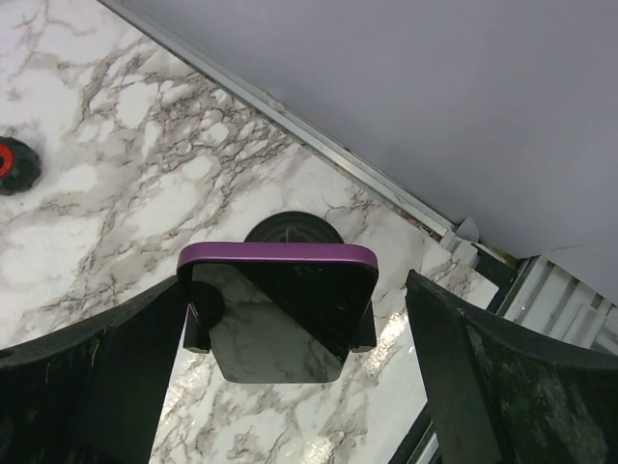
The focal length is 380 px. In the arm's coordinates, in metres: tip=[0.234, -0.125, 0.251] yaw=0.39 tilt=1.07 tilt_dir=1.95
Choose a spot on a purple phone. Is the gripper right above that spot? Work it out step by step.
Purple phone: pixel (293, 300)
Spot straight below the gripper: (296, 284)
Gap right in the picture ~ -0.001 m
Gap up in the picture ~ -0.006 m
Picture right, in the arm's axes = (cos(yaw), sin(yaw)) = (cos(0.39), sin(0.39)) = (0.925, 0.380)
Picture up, in the arm's axes = (-sin(yaw), cos(yaw)) = (-0.380, 0.925)
Move = gap right * picture right + gap up * picture up = -0.001 * (0.925, 0.380) + (-0.006) * (-0.380, 0.925) = (0.001, -0.006) m
Goal = tip + move = (0.234, -0.125) + (0.001, -0.006) = (0.235, -0.131) m
Length of the move = sqrt(0.001**2 + (-0.006)**2) = 0.006 m
Lined up (within 0.02 m)? 0.006 < 0.02, so yes
